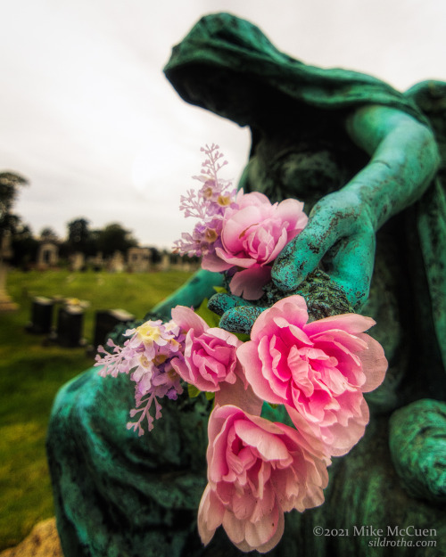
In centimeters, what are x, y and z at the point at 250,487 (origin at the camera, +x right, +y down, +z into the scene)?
(5, 37, 62)

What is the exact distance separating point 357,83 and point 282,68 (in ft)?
1.10

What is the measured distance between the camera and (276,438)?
600 mm

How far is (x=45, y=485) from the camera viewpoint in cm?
349

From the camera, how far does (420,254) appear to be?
149 cm

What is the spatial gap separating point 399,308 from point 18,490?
12.6ft

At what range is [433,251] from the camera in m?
1.41

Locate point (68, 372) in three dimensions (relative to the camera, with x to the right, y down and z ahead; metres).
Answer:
(-2.79, 1.70, 6.31)

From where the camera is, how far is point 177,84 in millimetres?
1548

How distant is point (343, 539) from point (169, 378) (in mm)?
978

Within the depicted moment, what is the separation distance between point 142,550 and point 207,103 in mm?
1799

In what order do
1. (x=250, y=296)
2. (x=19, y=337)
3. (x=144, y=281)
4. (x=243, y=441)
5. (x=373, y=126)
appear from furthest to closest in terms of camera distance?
(x=144, y=281), (x=19, y=337), (x=373, y=126), (x=250, y=296), (x=243, y=441)

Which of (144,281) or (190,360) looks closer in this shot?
(190,360)

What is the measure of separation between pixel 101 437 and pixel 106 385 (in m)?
0.18

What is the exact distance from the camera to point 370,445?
1.33 m

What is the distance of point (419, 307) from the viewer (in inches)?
59.4

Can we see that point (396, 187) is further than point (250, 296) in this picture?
Yes

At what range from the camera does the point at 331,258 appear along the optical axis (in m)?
0.90

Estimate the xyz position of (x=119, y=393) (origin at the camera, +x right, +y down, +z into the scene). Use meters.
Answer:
(-0.40, 0.44, 1.35)

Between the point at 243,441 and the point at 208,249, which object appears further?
the point at 208,249

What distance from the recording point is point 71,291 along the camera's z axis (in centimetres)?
1416

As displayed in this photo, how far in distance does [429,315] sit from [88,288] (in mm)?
15060

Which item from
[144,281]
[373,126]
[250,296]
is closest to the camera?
[250,296]
